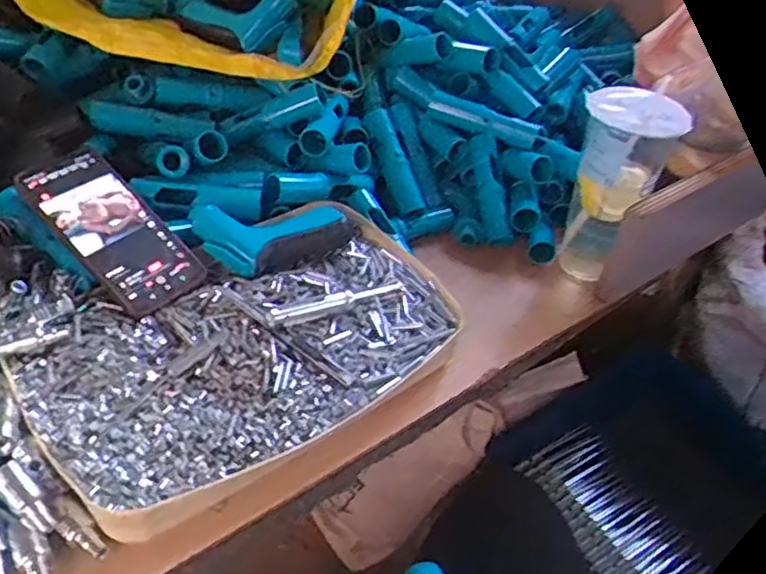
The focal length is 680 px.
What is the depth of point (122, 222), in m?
0.583
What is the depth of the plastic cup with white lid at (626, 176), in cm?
72.5
